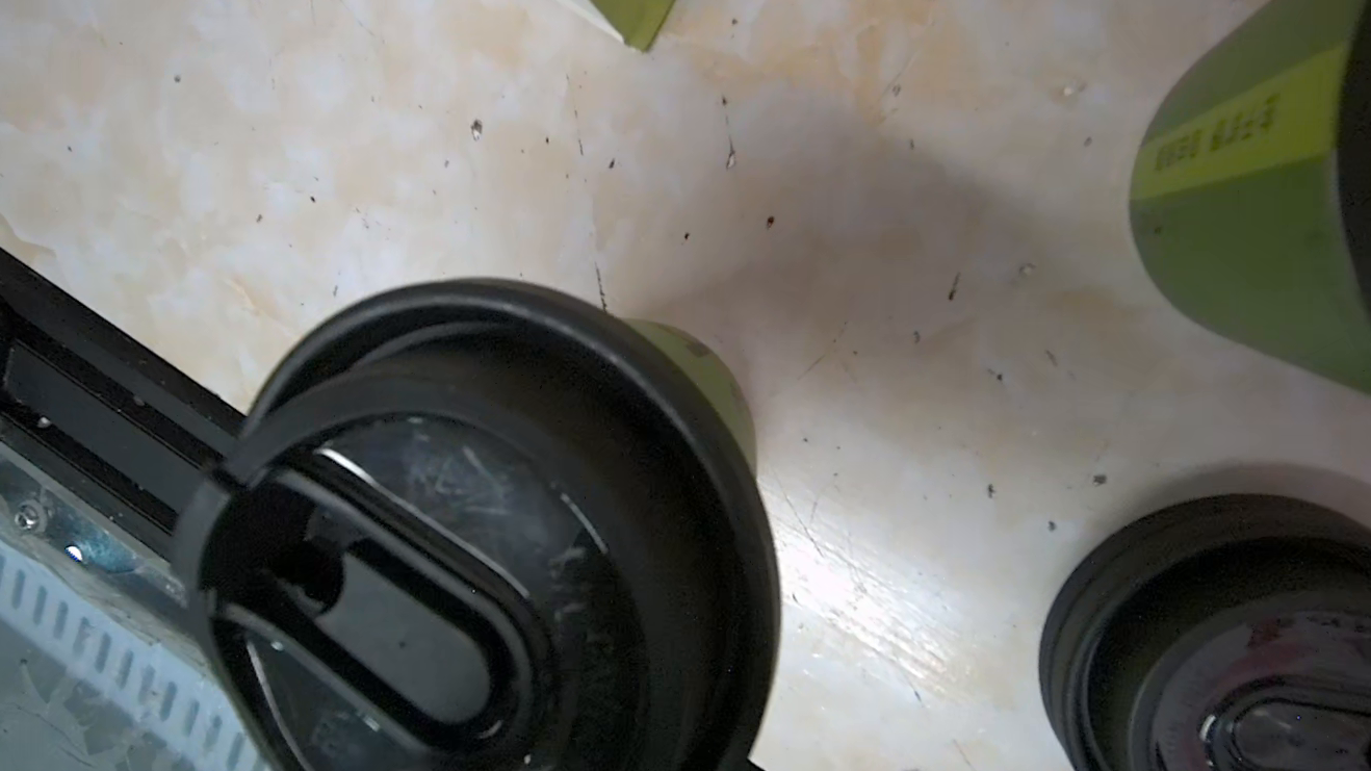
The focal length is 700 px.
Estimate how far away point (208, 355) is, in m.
0.242
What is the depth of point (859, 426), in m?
0.193
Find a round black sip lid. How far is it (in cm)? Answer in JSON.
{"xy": [475, 560], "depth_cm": 8.8}
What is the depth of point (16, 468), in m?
0.266
